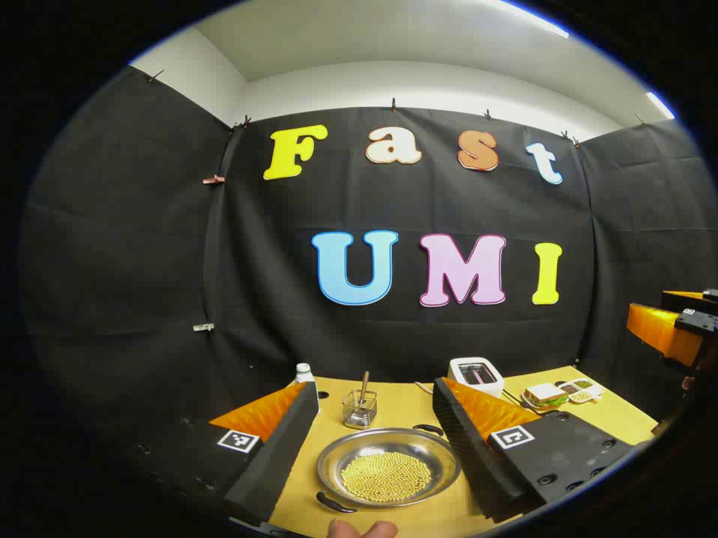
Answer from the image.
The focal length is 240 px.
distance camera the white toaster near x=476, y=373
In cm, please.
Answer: About 55.5 cm.
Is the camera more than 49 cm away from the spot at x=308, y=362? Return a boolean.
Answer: True
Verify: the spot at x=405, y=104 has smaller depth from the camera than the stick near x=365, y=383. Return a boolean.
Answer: False
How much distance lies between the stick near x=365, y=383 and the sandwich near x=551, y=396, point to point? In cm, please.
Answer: Roughly 57.3 cm in a straight line.
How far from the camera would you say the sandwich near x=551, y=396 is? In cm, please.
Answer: Its depth is about 42.8 cm.
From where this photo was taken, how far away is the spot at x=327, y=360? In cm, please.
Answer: Around 93.7 cm.
